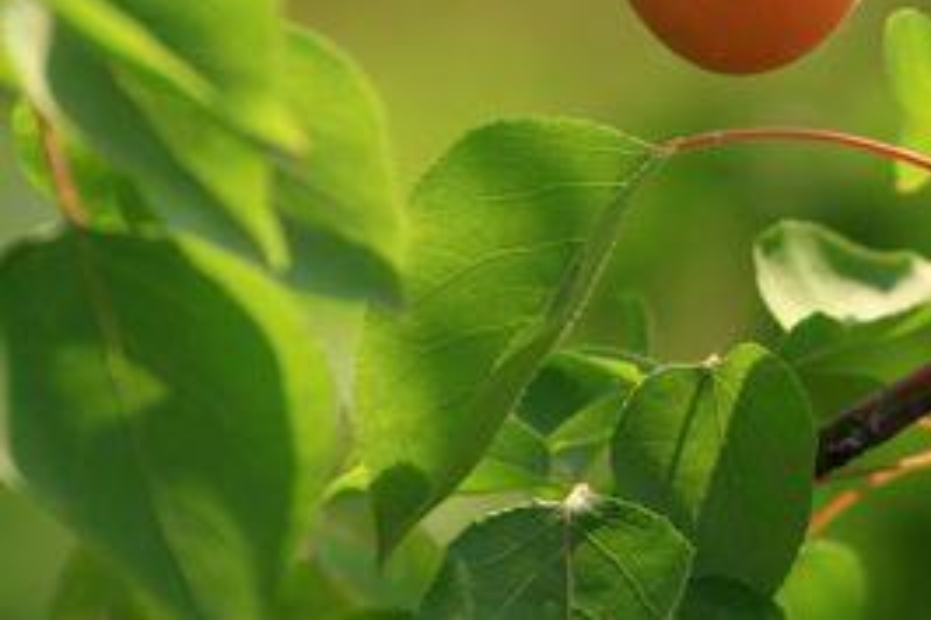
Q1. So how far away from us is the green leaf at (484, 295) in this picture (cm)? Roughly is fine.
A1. about 64 centimetres

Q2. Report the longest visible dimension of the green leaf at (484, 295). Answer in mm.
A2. about 65 millimetres

